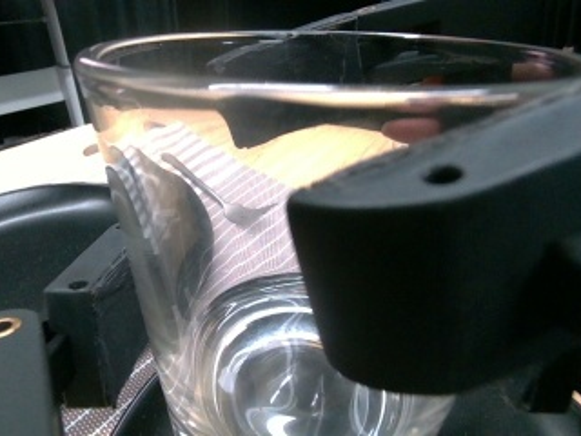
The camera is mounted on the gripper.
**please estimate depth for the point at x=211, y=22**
I'd say 1.37 meters.

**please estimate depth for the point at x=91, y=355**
I'd say 0.07 meters.

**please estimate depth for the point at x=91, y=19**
I'd say 1.89 meters.

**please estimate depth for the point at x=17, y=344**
I'd say 0.06 meters.

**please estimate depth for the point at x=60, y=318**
I'd say 0.07 meters.

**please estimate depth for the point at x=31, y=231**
I'd say 0.29 meters.

